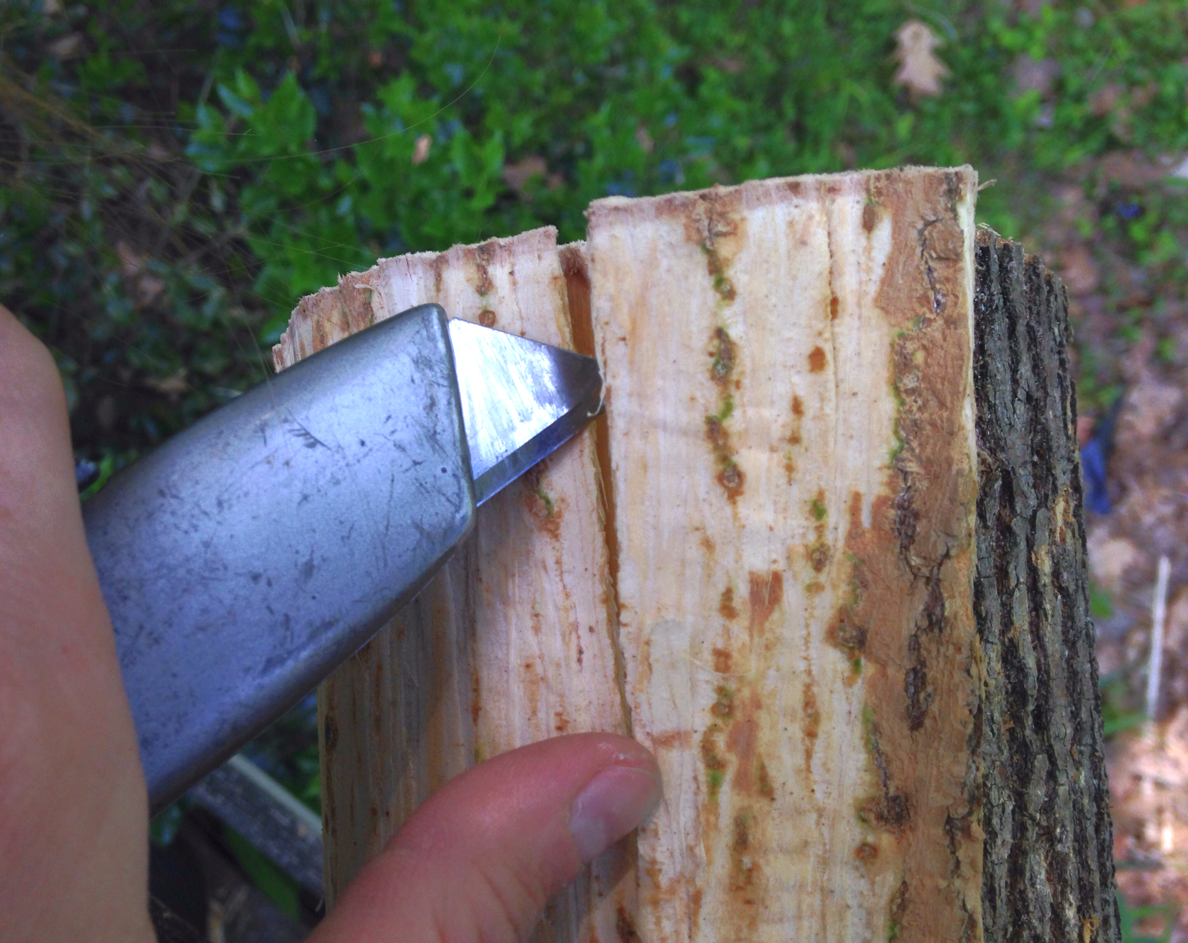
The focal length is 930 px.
The distance between the lens and the split wood log at pixel <796, 549> is 9.7 centimetres.
Straight-line distance, the metal blade at pixel <518, 402> to the split wood log at pixel <796, 549>: 3.3 centimetres.
From the lens, the metal blade at pixel <518, 402> is about 9.8 centimetres away.
Seen from the camera, the spot at pixel <284, 679> lies at a depth of 8.7 centimetres.
Seen from the camera, the spot at pixel <1030, 423> lies at a depth of 11.1 centimetres.
